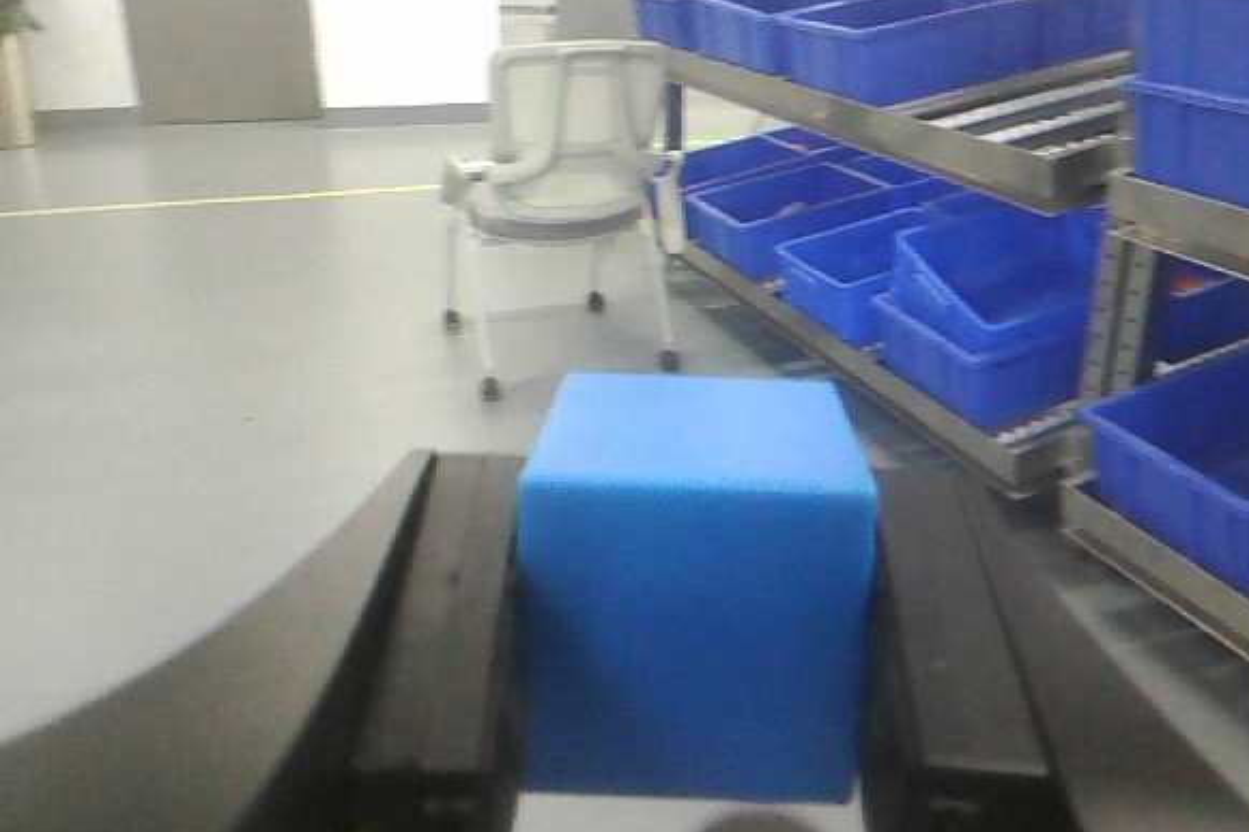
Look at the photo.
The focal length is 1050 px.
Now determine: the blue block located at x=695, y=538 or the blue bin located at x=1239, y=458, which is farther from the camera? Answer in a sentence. From the camera's viewpoint, the farther of the blue block located at x=695, y=538 and the blue bin located at x=1239, y=458 is the blue bin.
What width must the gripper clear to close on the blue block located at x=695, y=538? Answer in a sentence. The real-world width of the blue block located at x=695, y=538 is close to 3.0 cm.
